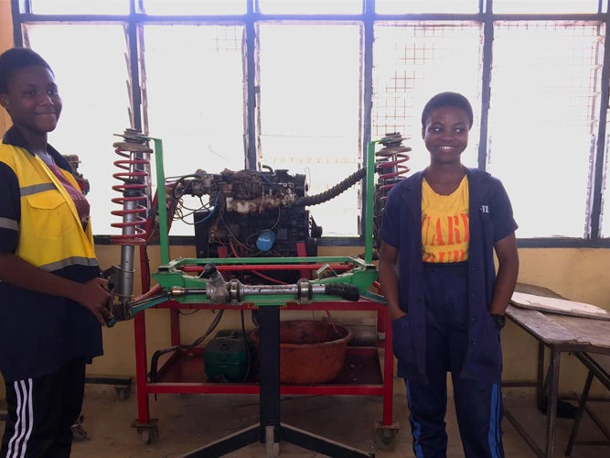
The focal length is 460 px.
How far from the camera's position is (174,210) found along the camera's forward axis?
2.70m

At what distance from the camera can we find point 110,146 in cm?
314

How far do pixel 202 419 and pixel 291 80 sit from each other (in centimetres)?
226

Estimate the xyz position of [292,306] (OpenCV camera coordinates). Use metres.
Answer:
(-0.07, 0.43, 2.53)

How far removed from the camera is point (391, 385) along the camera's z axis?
249 centimetres

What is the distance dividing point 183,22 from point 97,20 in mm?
566

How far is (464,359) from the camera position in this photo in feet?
5.49

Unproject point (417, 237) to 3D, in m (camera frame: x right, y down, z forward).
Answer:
(0.42, 0.03, 1.70)

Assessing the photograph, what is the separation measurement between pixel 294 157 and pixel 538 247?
174 centimetres

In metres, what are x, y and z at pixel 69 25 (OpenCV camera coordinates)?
(-1.57, -1.35, 3.08)

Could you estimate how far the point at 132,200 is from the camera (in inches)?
92.3

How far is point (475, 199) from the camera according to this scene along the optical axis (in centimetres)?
168

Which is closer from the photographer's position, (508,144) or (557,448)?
(557,448)

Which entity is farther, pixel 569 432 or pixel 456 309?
pixel 569 432

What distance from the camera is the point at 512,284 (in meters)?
1.70

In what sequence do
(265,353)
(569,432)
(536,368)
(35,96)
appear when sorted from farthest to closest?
(536,368) → (569,432) → (265,353) → (35,96)

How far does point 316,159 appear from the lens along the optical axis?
3.09 meters

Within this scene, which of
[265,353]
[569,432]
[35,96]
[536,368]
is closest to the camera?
[35,96]

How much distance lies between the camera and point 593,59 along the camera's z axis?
9.55 feet

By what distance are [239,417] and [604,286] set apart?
2.54 m

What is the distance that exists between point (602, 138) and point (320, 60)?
75.6 inches

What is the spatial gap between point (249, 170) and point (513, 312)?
159cm

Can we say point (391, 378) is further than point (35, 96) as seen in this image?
Yes
